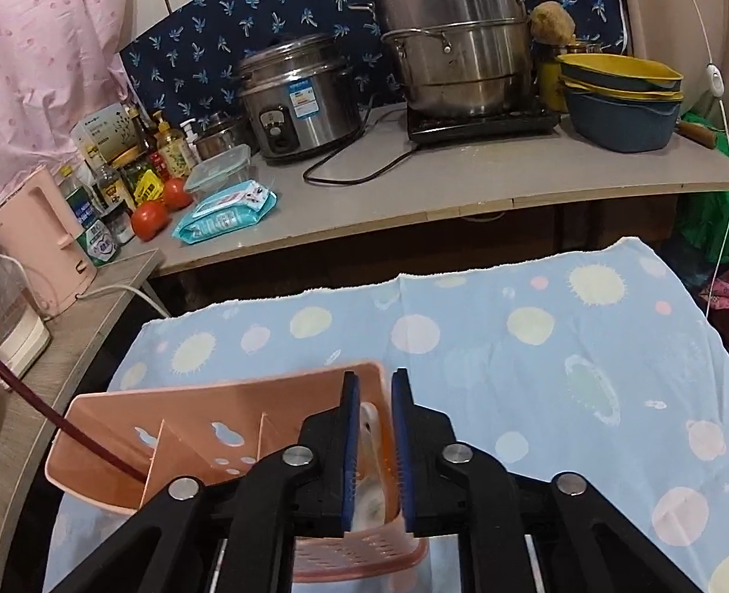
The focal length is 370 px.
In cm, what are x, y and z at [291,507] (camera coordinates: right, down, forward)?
(-1.4, 4.0, 6.2)

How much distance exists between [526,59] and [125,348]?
33.62 inches

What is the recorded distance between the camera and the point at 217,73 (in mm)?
888

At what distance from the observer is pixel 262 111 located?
0.679 metres

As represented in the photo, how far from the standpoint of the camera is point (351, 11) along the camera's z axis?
73.9 centimetres

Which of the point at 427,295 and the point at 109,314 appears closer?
the point at 427,295

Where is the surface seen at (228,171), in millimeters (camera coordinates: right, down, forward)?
(-266, -242, 658)

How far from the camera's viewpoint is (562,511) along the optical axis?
0.176ft

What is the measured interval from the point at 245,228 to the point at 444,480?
566 millimetres

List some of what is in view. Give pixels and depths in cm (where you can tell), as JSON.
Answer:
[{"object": "pink plastic utensil holder", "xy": [204, 437], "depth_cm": 18.3}, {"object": "counter", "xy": [431, 189], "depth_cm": 50.8}, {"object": "rice cooker", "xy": [300, 97], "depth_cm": 65.6}, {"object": "steel steamer pot", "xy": [455, 28], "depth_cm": 47.3}, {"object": "white spoon", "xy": [368, 464]}]

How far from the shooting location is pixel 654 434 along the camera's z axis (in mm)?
198

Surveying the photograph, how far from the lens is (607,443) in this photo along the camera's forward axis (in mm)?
210

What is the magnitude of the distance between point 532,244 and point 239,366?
0.521 m

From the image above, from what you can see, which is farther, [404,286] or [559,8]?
[559,8]

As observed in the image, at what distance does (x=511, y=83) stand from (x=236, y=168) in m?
0.543

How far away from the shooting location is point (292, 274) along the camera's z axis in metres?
0.660

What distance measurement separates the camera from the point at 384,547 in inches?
6.02

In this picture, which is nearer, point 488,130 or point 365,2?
point 488,130
